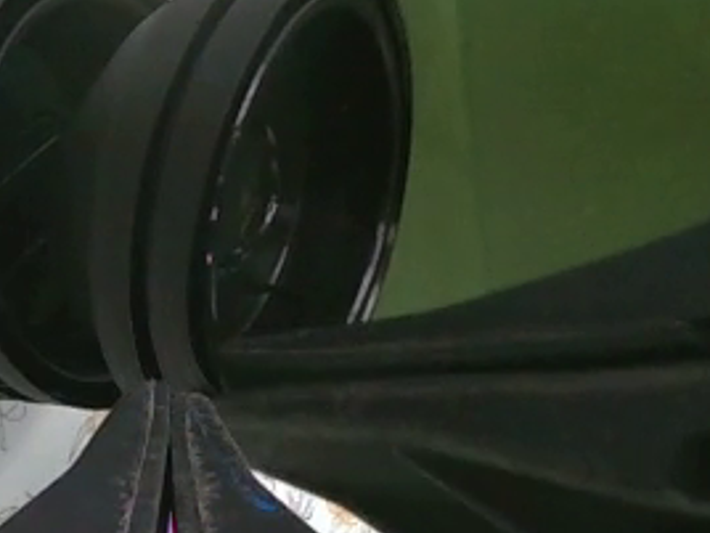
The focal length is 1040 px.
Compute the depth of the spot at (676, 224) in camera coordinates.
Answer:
Roughly 334 mm from the viewpoint.
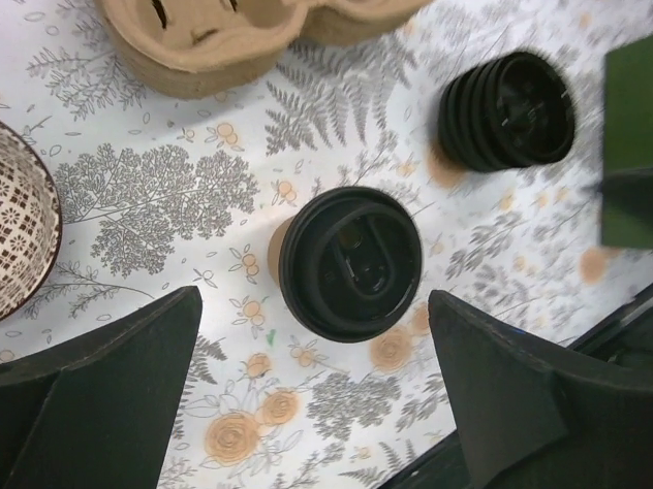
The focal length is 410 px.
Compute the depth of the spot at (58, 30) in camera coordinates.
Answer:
Roughly 249 mm from the viewpoint.
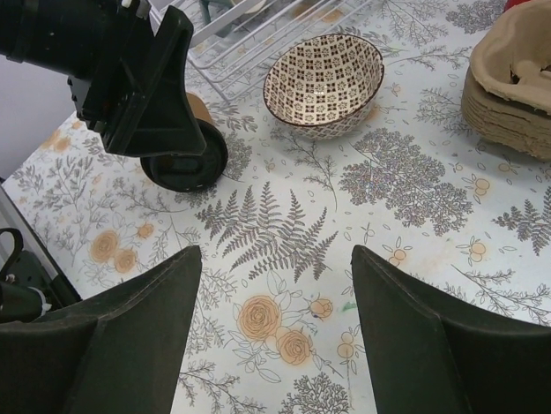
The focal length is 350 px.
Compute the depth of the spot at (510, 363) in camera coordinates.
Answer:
Roughly 49 mm from the viewpoint.
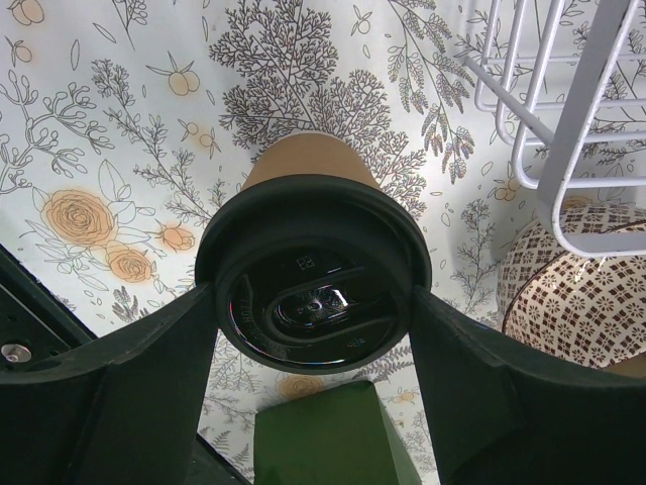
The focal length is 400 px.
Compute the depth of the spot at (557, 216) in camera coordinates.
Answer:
Roughly 110 mm from the viewpoint.
